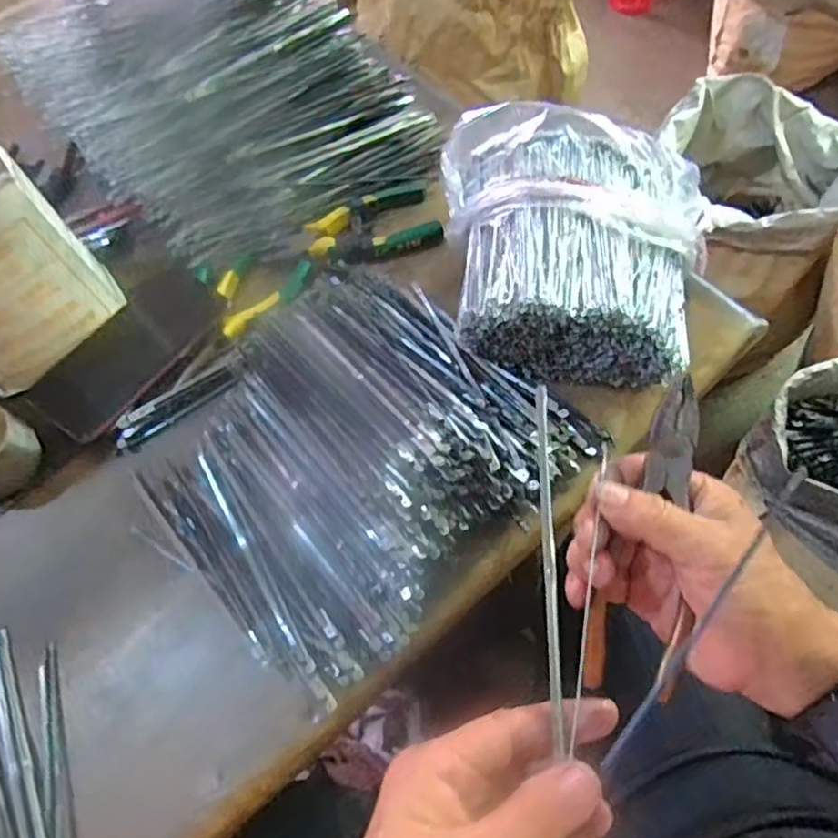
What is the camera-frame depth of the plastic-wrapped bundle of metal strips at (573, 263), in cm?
52.1
